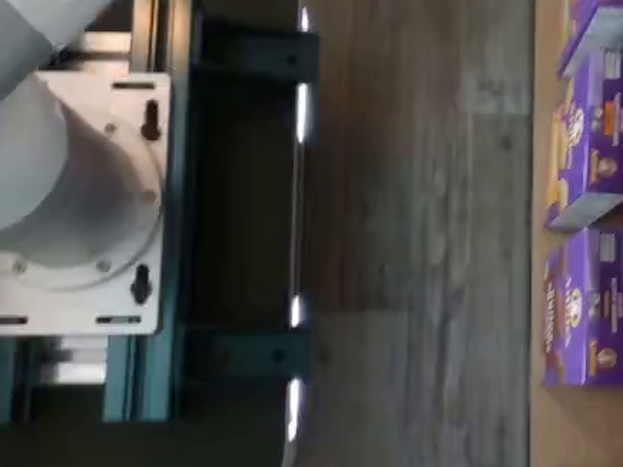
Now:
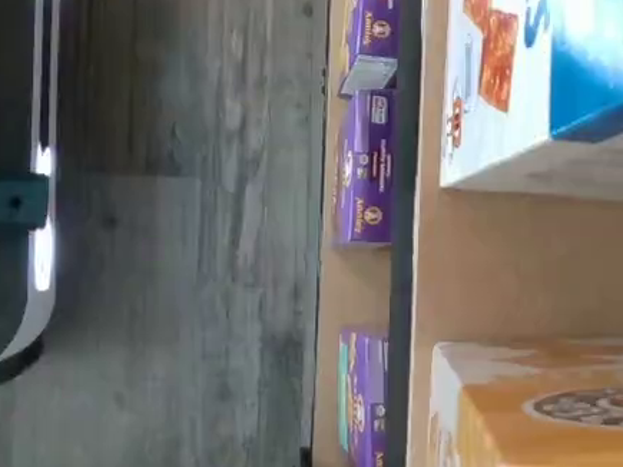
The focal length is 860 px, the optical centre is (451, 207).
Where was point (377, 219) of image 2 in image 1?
[611, 362]
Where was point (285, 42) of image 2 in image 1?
[486, 176]
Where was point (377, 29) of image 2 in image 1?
[603, 166]
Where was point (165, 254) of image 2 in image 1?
[374, 390]
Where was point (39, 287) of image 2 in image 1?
[289, 437]
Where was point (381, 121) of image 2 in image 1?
[610, 259]
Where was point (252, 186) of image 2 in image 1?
[457, 320]
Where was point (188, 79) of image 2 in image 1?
[395, 216]
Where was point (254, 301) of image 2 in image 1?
[460, 439]
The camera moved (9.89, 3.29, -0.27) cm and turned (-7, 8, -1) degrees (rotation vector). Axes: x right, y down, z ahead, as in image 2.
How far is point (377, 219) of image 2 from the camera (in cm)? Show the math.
Match in image 1: (611, 362)
Lens distortion: small
Without the rotation = (611, 362) rotated by (7, -8, 1) degrees = (486, 255)
Disparity in x = 486 − 377 = 109 px
Pixels from centre = 486 − 451 = 35 px
Depth = (focal length × move right − pixels from centre × move ahead) / disparity = (860 × 9.89 − 35 × (-0.27)) / 109 = (8505.4 − (-9.45)) / 109 = 8514.85 / 109 = 78.1 cm
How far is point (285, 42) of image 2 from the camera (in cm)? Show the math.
Match in image 1: (486, 176)
Lens distortion: small
Without the rotation = (486, 176) rotated by (7, -8, 1) degrees = (367, 69)
Disparity in x = 367 − 285 = 82 px
Pixels from centre = 367 − 451 = -84 px
Depth = (focal length × move right − pixels from centre × move ahead) / disparity = (860 × 9.89 − (-84) × (-0.27)) / 82 = (8505.4 − 22.68) / 82 = 8482.72 / 82 = 103.4 cm
